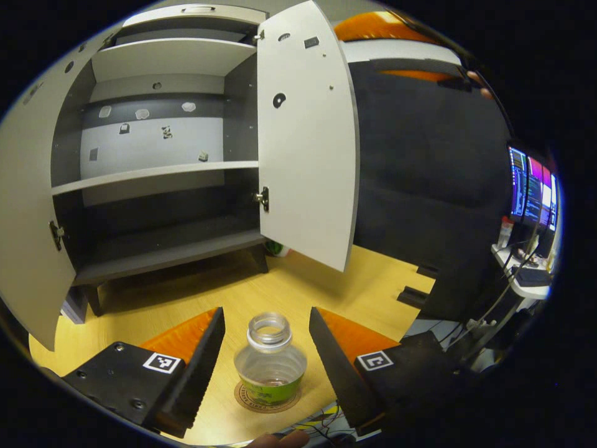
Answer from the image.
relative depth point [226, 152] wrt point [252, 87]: 0.185 meters
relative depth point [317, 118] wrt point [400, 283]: -0.187 meters
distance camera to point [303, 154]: 0.316 meters
